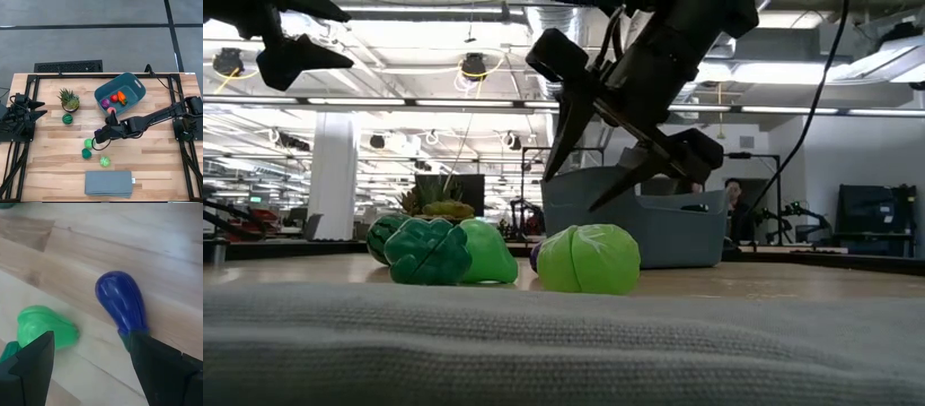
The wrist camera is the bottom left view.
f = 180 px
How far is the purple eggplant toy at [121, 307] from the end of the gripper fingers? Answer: 1.9 in
